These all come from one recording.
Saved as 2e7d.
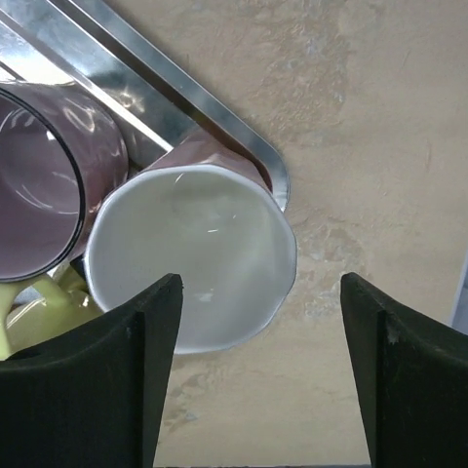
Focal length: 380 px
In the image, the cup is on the left.
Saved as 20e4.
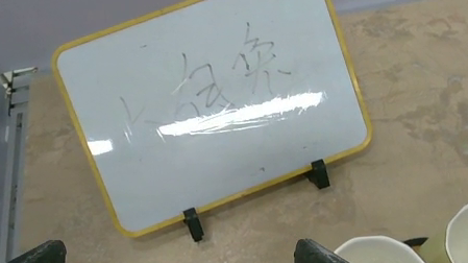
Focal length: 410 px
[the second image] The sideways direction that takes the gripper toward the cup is right.
